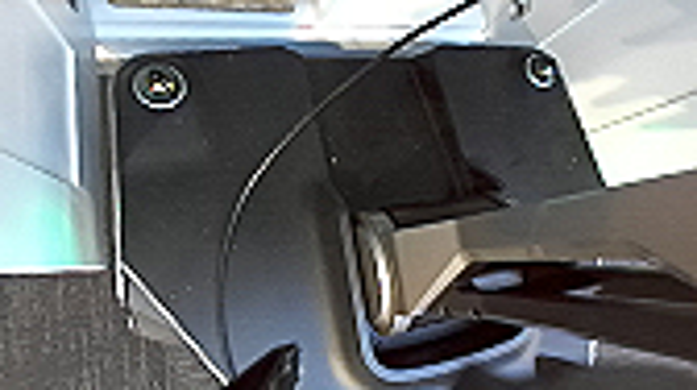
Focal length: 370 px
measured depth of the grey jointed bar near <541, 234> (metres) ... 0.192
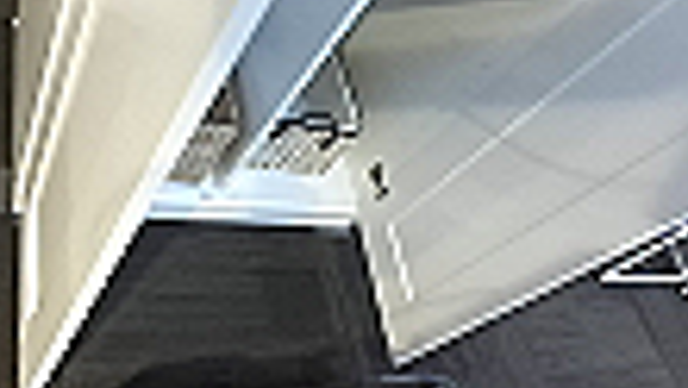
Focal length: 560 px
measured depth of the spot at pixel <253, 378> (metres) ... 1.118
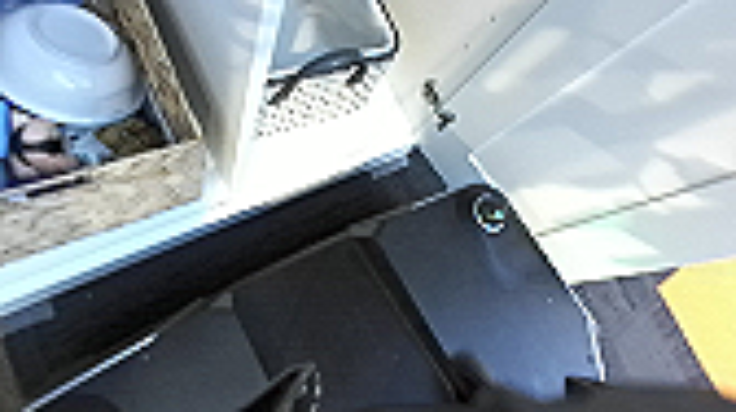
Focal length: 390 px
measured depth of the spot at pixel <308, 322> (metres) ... 0.480
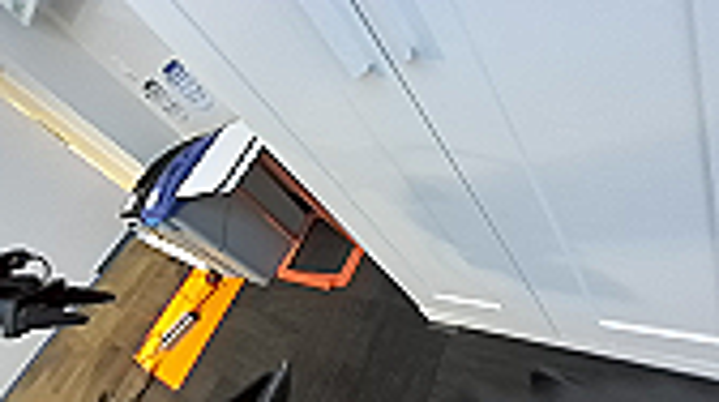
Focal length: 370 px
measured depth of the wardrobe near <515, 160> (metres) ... 0.529
